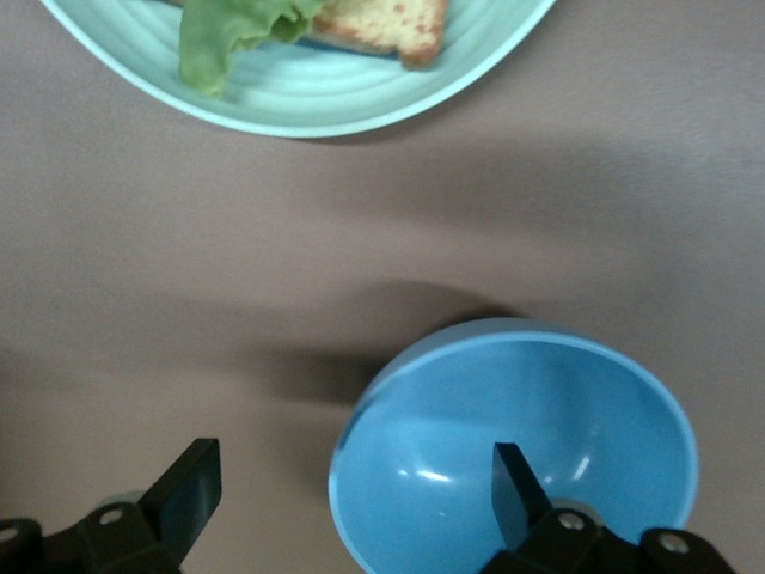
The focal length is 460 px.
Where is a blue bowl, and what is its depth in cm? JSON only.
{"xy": [604, 435], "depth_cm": 20.3}
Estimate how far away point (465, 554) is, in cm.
21.0
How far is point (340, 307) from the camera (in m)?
0.208
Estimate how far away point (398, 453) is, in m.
0.219
